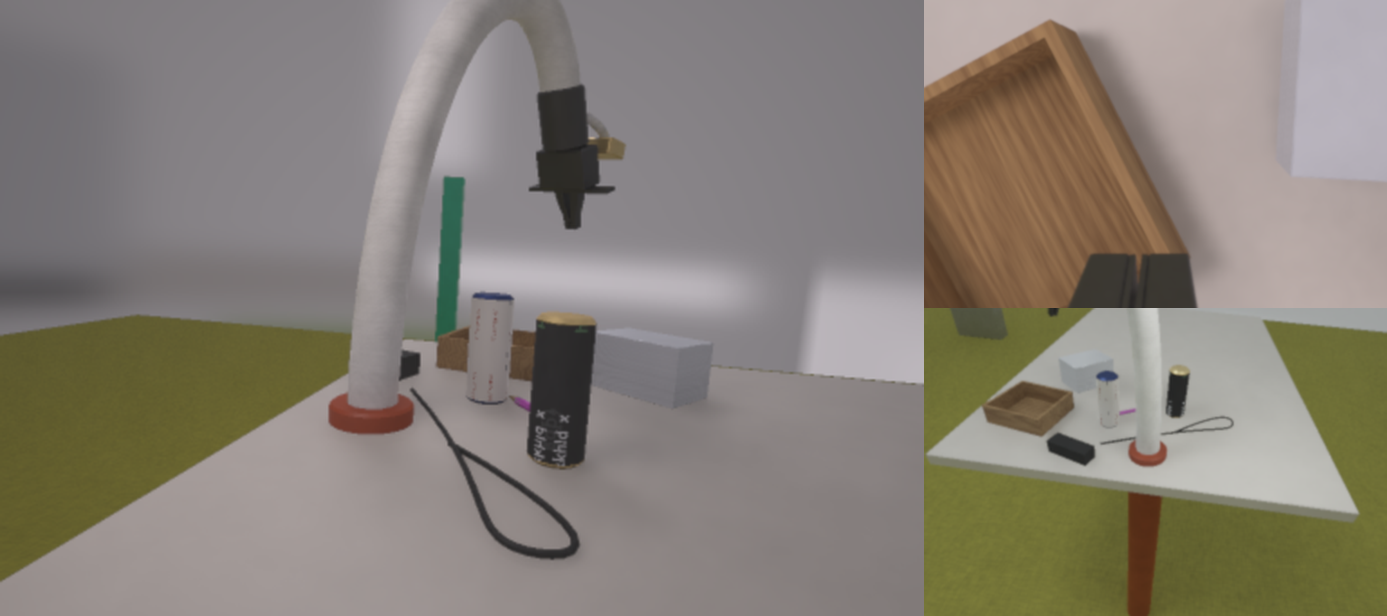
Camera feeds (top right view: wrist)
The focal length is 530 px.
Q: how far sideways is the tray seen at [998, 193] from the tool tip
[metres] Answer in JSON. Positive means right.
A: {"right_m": -0.111}
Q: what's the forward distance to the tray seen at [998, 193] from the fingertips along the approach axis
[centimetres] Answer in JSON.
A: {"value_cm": 20.8}
